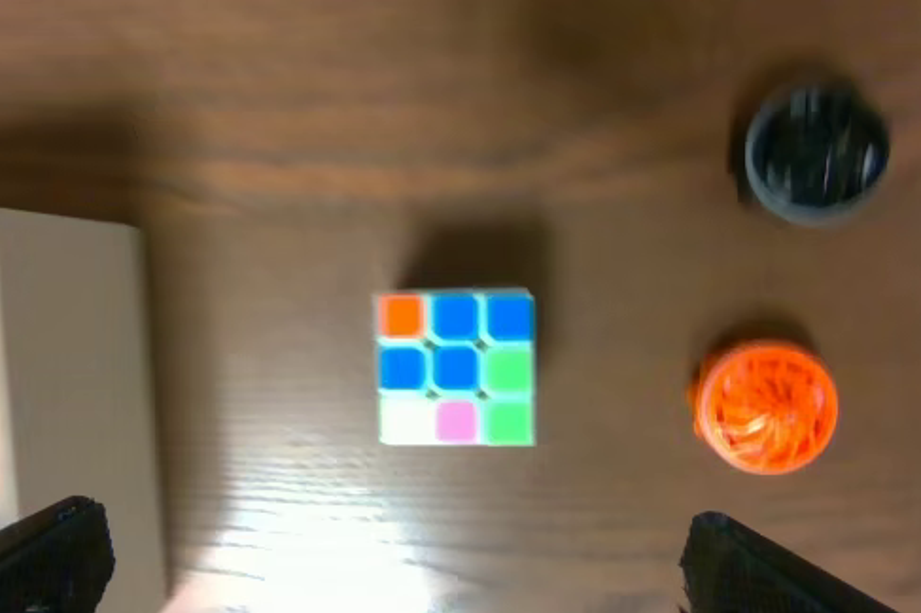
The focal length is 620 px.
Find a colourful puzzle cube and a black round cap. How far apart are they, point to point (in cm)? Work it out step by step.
Colourful puzzle cube: pixel (456, 366), depth ≈ 22.2 cm
Black round cap: pixel (816, 148), depth ≈ 23.6 cm
Offset across the image ≈ 16.4 cm
Depth offset = 23.6 − 22.2 = 1.4 cm
Total distance = √(offset across the image² + depth offset²) = √(16.4² + 1.4²) = 16.5 cm
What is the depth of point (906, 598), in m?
0.265
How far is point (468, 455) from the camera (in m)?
0.281
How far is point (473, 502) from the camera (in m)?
0.282
